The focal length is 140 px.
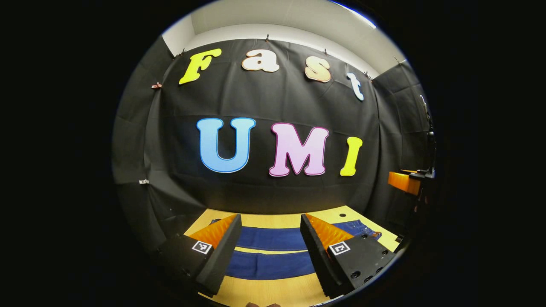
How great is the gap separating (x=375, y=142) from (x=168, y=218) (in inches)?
62.04

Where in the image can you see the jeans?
(273, 238)

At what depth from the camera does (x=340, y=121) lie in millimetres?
739

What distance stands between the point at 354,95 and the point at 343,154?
49.5 cm

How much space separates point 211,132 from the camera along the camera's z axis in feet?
1.931

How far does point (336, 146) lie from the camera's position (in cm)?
76.0

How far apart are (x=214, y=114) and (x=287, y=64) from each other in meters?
0.502

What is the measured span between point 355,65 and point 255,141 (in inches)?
48.36

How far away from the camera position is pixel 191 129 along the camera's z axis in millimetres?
577

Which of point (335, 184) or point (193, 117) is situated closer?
point (193, 117)

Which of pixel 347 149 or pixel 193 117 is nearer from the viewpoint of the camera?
pixel 193 117

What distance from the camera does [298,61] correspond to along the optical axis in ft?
2.008

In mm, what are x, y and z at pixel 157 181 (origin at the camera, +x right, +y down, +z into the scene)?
(-660, 170, 556)

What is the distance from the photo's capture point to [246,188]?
27.68 inches

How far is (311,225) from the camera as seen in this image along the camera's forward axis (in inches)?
4.08

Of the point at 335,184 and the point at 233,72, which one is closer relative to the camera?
the point at 233,72

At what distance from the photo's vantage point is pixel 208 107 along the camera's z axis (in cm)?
57.1

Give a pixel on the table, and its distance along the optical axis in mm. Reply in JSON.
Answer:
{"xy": [273, 219], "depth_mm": 718}

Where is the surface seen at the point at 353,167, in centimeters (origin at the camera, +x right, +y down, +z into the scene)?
(55.7, 9.5, 81.8)
